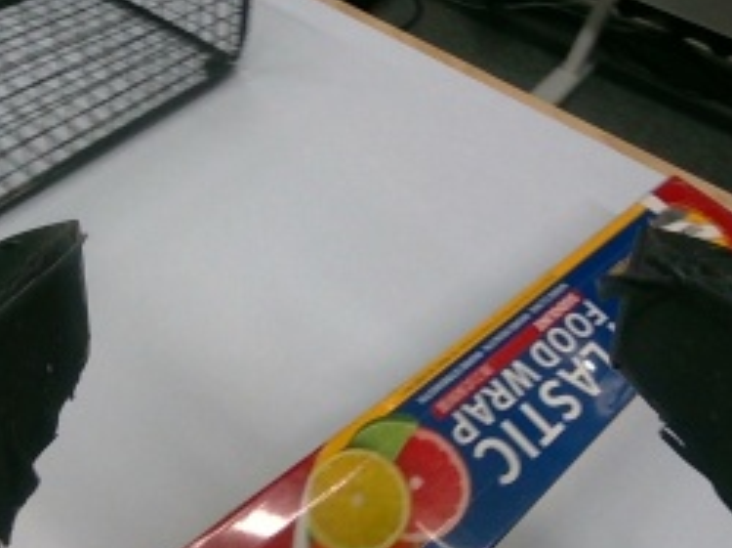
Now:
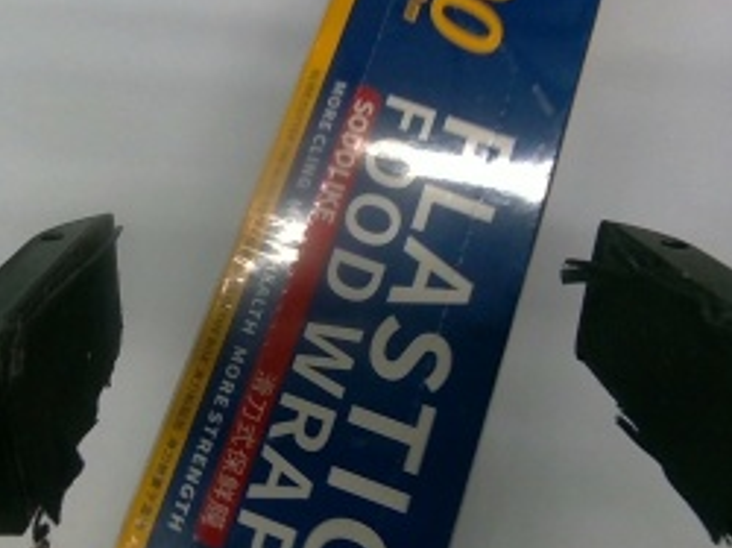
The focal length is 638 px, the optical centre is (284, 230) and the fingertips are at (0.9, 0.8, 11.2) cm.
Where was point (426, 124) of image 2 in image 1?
[599, 320]
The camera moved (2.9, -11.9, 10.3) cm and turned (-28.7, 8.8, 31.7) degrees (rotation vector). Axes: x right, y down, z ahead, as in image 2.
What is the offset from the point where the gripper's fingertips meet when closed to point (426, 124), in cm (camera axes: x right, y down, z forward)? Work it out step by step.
In image 1: (599, 320)
Lens distortion: small
Corrected for the turn = (599, 320) rotated by (28.7, -8.8, -31.7) degrees = (427, -159)
Disparity in y = -159 − 124 = -283 px
Pixels from centre = -159 − 230 = -389 px
Depth = (focal length × move down − pixels from centre × move ahead) / disparity = (638 × (-11.9) − (-389) × 10.3) / (-283) = (-7592.2 − (-4006.7)) / (-283) = -3585.5 / (-283) = 12.7 cm
Right of the camera = (x − centre x) × depth / focal length = (426 − 284) × 12.7 / 638 = 2.8 cm
Down from the camera = (y − centre y) × depth / focal length = (124 − 230) × 12.7 / 638 = -2.1 cm
From the fingertips = (right, down, depth) − fingertips = (2.8, -2.1, 12.7) − (0.9, 0.8, 11.2) = (1.9, -2.9, 1.5) cm
Is that point where the fingertips would close? no
